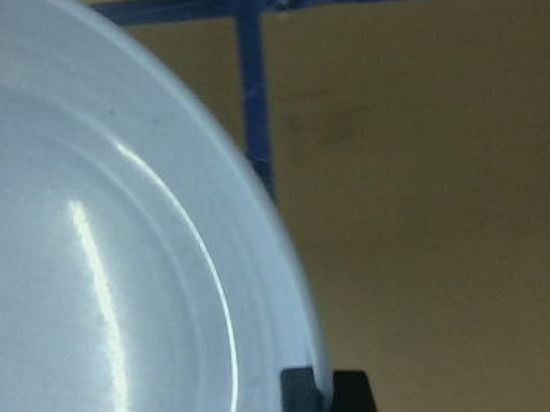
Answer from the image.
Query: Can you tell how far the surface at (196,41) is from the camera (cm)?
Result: around 28.2cm
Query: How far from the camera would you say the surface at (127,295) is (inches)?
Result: around 6.5in
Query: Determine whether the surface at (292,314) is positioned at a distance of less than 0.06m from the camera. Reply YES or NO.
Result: NO
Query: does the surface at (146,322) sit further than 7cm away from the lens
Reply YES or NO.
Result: YES
